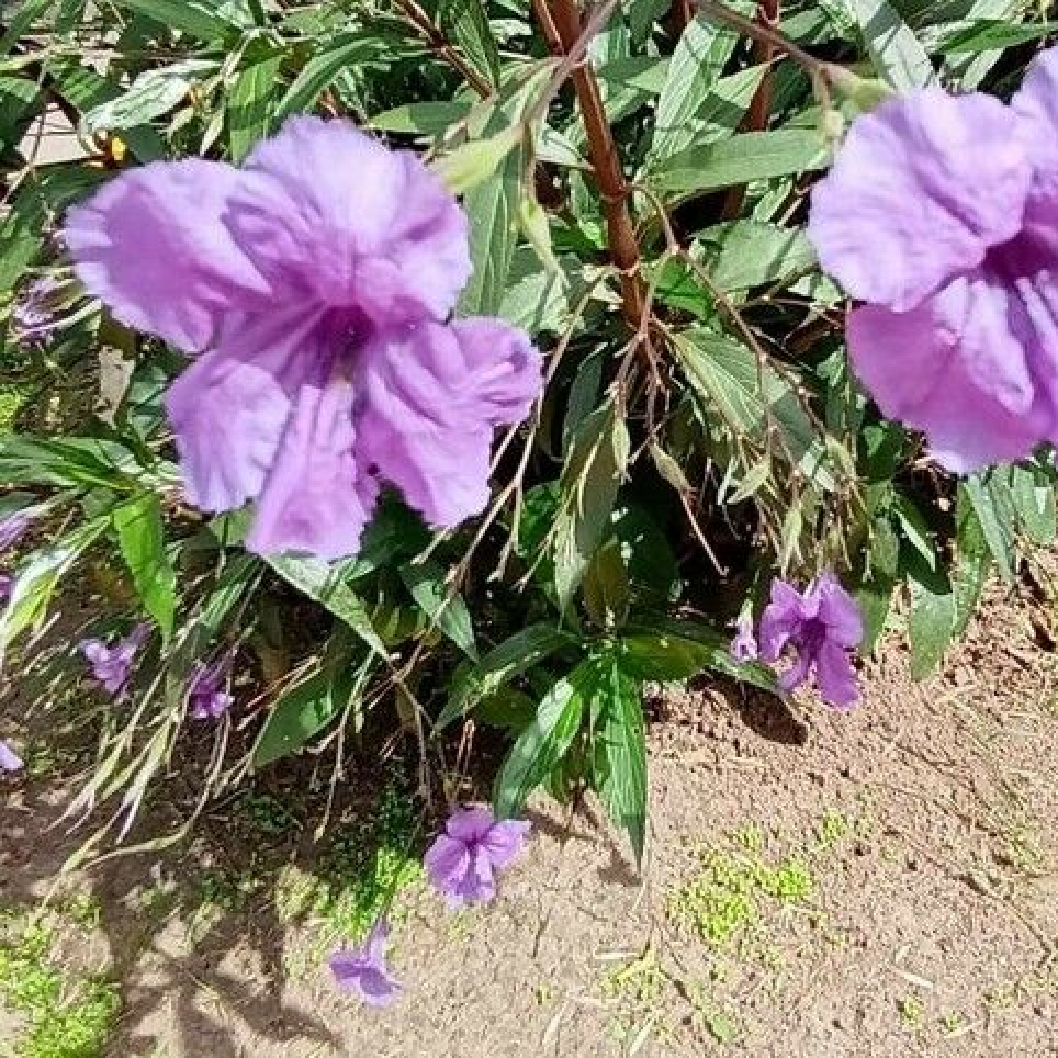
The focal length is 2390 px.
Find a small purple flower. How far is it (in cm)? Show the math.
Pixel: (312, 330)
Edge pixels: (154, 163), (475, 510)
Size in the image = √((475 − 154)² + (510 − 163)²) = 473 px
Real size ≈ 4.8 cm
Distance from the camera = focal length × real size ÷ size in the image = 2390 × 4.8 ÷ 473 = 24.3 cm
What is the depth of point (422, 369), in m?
0.242
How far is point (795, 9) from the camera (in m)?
0.360
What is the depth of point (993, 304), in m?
0.239
